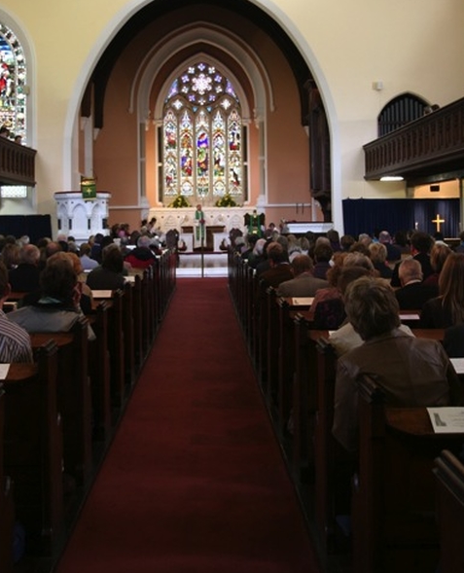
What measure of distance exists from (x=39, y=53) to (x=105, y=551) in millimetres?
15646

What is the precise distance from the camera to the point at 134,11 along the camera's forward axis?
55.3 feet

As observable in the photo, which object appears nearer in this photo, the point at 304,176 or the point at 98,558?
the point at 98,558

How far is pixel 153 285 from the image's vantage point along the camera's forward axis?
9245 millimetres

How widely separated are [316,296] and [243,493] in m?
1.48

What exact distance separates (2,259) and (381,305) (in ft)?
17.1

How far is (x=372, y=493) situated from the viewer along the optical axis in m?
2.28

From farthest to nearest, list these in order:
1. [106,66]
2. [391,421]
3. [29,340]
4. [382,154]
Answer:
[106,66]
[382,154]
[29,340]
[391,421]

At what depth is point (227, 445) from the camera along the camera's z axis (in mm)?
4692

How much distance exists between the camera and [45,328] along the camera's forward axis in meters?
4.18

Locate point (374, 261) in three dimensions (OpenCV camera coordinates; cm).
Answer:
(141, -25, 722)

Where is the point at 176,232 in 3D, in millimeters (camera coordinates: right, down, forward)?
(-1550, -1495, 20220)

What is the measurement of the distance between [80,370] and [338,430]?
1.68 metres

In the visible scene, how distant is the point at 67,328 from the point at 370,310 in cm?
202

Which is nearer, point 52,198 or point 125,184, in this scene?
point 52,198

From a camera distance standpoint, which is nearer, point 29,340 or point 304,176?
point 29,340

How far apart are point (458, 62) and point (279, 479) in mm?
15059

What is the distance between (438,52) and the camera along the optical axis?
1686 centimetres

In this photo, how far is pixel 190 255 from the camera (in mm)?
21452

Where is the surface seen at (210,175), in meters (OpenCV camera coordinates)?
(-0.74, -3.81, 24.84)

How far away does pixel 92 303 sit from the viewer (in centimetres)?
552

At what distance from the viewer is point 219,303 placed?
11955 mm

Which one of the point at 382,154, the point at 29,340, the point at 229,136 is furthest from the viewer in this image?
the point at 229,136
